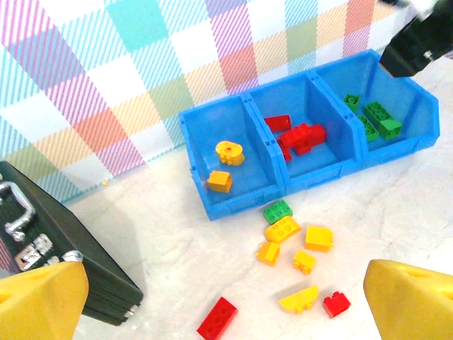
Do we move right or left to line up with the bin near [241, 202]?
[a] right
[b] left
a
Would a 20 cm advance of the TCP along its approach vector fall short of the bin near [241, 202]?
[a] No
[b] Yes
b
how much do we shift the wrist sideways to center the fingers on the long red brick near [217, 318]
Left: 0.8 cm
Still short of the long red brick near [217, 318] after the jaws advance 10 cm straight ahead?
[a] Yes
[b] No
a
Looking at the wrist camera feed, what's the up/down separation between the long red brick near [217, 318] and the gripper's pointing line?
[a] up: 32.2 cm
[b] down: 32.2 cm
b
